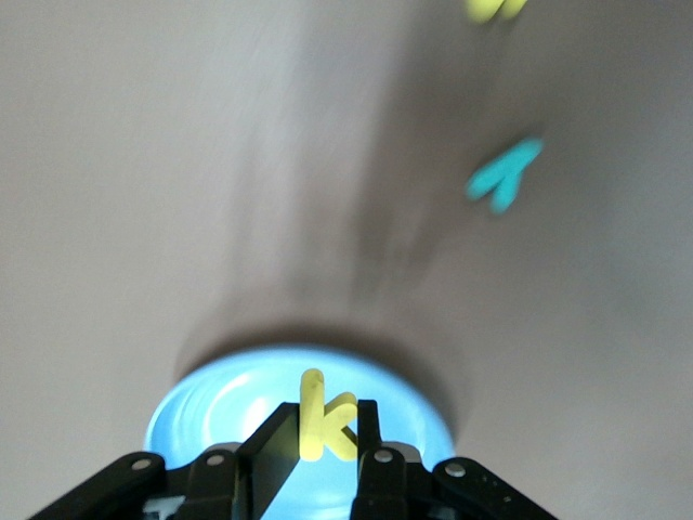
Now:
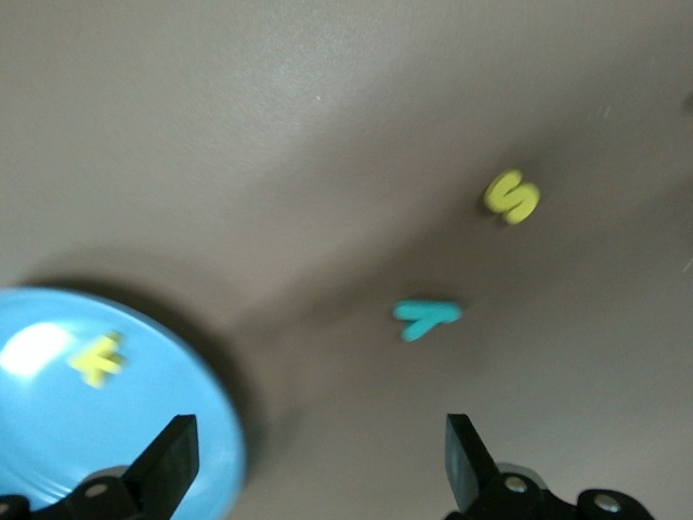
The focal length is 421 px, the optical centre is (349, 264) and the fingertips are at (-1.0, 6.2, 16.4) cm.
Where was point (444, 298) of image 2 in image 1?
[513, 142]
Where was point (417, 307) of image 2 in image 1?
[490, 169]
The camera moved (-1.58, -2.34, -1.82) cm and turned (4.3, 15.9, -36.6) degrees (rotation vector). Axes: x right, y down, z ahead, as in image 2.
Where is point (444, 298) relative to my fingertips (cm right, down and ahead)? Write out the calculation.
Match in image 1: (513, 142)
Lens distortion: small
Corrected for the turn = (513, 142) rotated by (-4.3, -15.9, 36.6) degrees = (421, 258)
Parallax in y = 258 − 298 = -40 px
Pixels from centre = 258 − 264 = -6 px
Depth = (focal length × move down − pixels from centre × move ahead) / parallax = (421 × (-2.34) − (-6) × (-1.82)) / (-40) = (-985.14 − 10.92) / (-40) = -996.06 / (-40) = 24.9 cm
Right of the camera = (x − centre x) × depth / focal length = (444 − 349) × 24.9 / 421 = 5.6 cm
Down from the camera = (y − centre y) × depth / focal length = (298 − 264) × 24.9 / 421 = 2.0 cm
From the fingertips = (right, down, depth) − fingertips = (5.6, 2.0, 24.9) − (-1.0, 6.2, 16.4) = (6.6, -4.2, 8.5) cm
Between the fingers? no
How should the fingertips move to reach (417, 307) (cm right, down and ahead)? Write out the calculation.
Match in image 1: (490, 169)
Lens distortion: small
Corrected for the turn = (490, 169) rotated by (-4.3, -15.9, 36.6) degrees = (392, 265)
Parallax in y = 265 − 307 = -42 px
Pixels from centre = 265 − 264 = 1 px
Depth = (focal length × move down − pixels from centre × move ahead) / parallax = (421 × (-2.34) − 1 × (-1.82)) / (-42) = (-985.14 − (-1.82)) / (-42) = -983.32 / (-42) = 23.4 cm
Right of the camera = (x − centre x) × depth / focal length = (417 − 349) × 23.4 / 421 = 3.8 cm
Down from the camera = (y − centre y) × depth / focal length = (307 − 264) × 23.4 / 421 = 2.4 cm
From the fingertips = (right, down, depth) − fingertips = (3.8, 2.4, 23.4) − (-1.0, 6.2, 16.4) = (4.8, -3.8, 7.0) cm
Between the fingers? no
